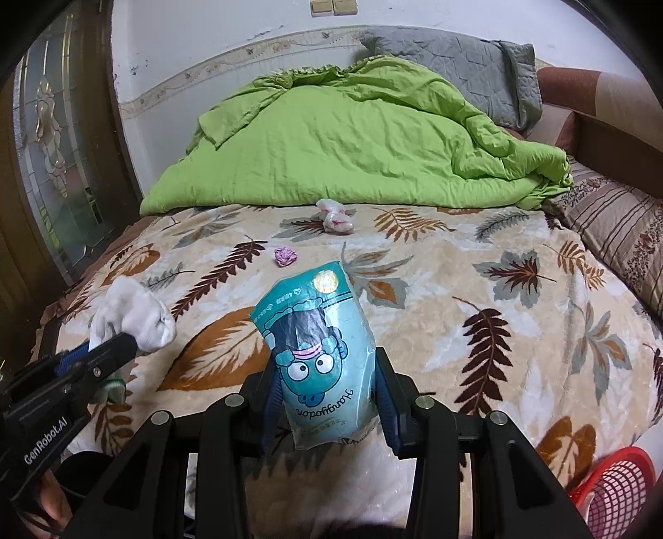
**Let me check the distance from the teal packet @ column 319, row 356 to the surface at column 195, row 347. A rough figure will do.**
roughly 22 cm

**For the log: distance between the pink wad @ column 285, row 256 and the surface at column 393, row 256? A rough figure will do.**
roughly 16 cm

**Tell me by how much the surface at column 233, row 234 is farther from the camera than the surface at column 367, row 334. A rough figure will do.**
roughly 35 cm

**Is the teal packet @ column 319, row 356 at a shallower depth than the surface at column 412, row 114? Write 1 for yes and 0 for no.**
1

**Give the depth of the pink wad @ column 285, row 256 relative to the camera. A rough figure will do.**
roughly 37 cm

